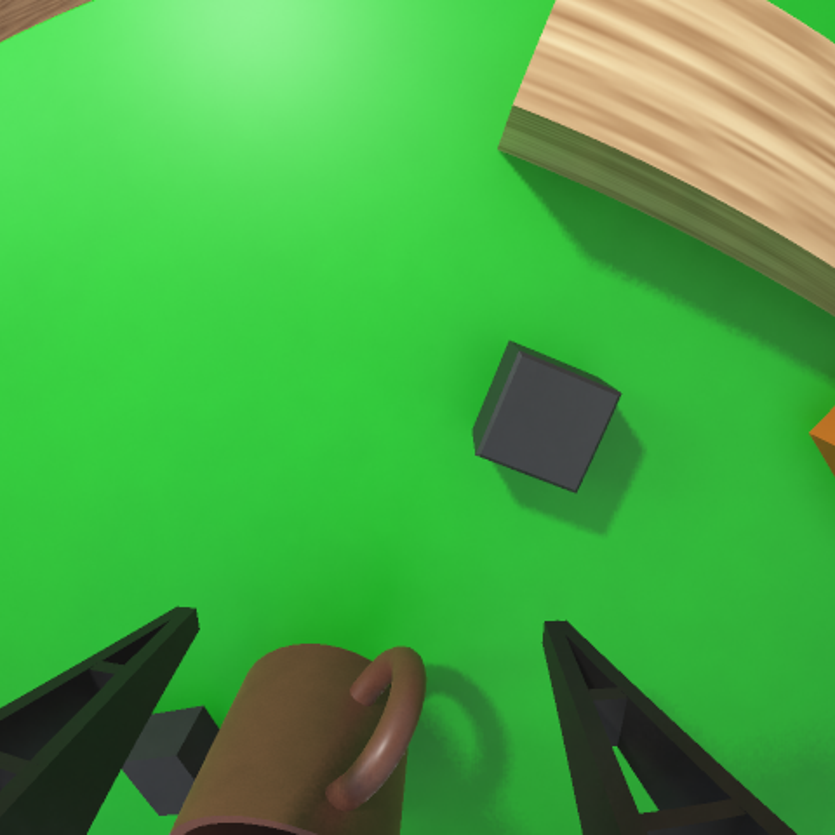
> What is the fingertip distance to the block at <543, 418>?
~7.8 cm.
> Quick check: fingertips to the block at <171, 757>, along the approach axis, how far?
~6.1 cm.
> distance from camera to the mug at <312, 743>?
~16.2 cm.
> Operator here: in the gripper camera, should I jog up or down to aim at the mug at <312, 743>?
Down.
